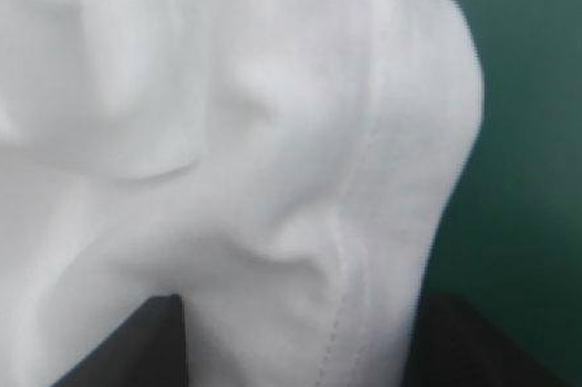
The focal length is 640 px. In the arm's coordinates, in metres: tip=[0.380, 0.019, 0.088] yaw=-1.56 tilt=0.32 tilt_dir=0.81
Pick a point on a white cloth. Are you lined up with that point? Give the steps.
White cloth: pixel (204, 86)
Going straight down, the gripper lands at: (300, 342)
Error right in the picture ≈ -0.019 m
Error up in the picture ≈ 0.048 m
Picture right, in the arm's axes = (cos(yaw), sin(yaw)) = (cos(-1.56), sin(-1.56)) = (0.011, -1.000)
Picture up, in the arm's axes = (-sin(yaw), cos(yaw)) = (1.000, 0.011)
Move = error right * picture right + error up * picture up = -0.019 * (0.011, -1.000) + 0.048 * (1.000, 0.011) = (0.048, 0.020) m
New position = tip + move = (0.380, 0.019) + (0.048, 0.020) = (0.428, 0.039) m
Distance to move = sqrt(0.048^2 + 0.020^2) = 0.052 m
Lined up (within 0.02 m)? 0.052 >= 0.02, so no
